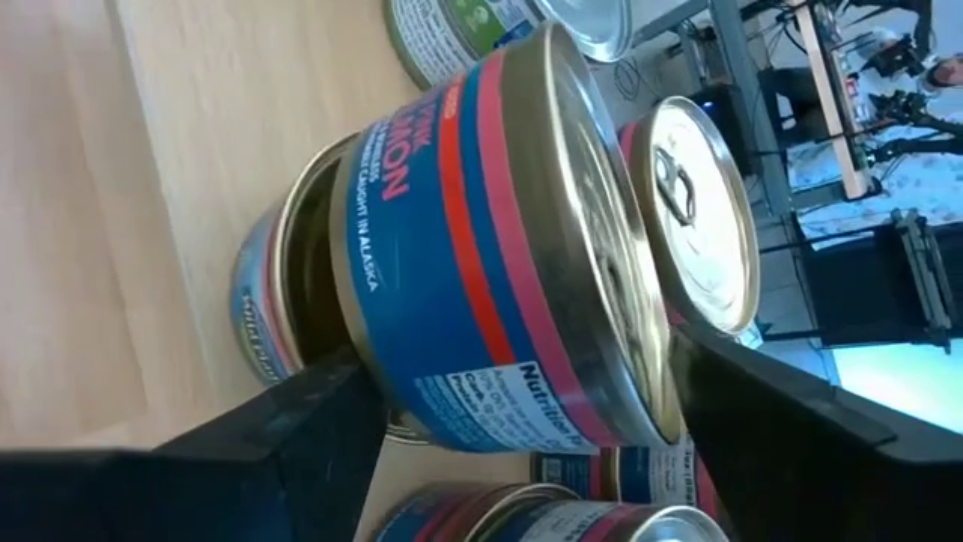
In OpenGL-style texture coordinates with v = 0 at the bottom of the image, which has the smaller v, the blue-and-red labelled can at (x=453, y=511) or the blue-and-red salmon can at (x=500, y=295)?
the blue-and-red labelled can
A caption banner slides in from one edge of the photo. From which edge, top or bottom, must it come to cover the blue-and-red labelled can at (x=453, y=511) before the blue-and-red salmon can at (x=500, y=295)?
bottom
